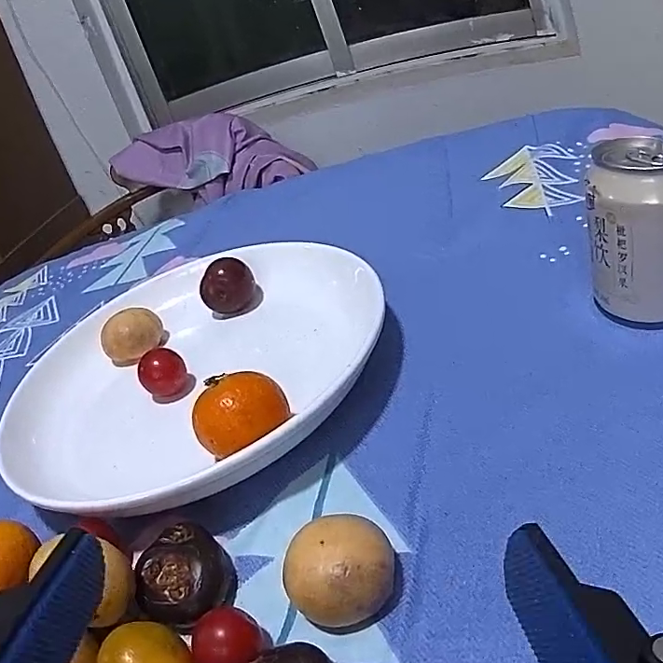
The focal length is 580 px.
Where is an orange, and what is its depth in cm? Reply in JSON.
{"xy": [243, 405], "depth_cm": 25.9}
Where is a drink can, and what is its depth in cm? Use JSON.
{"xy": [642, 182], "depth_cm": 23.0}
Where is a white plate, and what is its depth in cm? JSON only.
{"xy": [82, 439], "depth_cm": 34.8}
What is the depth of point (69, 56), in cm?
126.3
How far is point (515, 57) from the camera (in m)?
1.154
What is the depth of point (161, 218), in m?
1.529
